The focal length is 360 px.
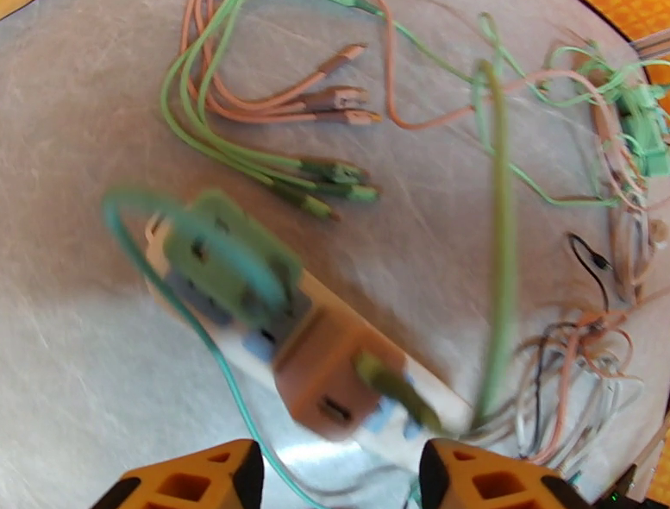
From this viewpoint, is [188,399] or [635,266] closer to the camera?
[188,399]

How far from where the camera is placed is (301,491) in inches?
6.94

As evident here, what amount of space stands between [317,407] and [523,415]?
0.696 ft

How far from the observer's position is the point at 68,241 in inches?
5.70

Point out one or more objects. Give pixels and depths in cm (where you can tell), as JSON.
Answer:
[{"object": "green plug", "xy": [223, 251]}, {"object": "brown-pink plug", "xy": [322, 375], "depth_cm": 10.9}, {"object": "socket", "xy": [247, 355], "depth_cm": 14.5}]

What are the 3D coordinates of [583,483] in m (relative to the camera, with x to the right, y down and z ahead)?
(0.299, 0.270, 0.279)

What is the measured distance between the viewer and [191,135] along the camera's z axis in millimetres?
167

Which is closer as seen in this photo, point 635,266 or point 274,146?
point 274,146

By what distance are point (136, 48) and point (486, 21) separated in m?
0.269

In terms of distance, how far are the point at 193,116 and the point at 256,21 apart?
0.243ft

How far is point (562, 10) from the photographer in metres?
0.292

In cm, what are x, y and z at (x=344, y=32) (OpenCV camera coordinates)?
(0.6, -14.0, 19.6)

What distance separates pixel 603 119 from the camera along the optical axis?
27.5 centimetres

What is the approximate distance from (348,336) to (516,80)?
10.14 inches

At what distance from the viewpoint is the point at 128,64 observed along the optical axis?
6.08 inches

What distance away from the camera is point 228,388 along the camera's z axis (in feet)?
0.554

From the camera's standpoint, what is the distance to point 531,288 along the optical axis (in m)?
0.236

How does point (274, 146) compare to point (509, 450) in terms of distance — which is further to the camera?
point (509, 450)
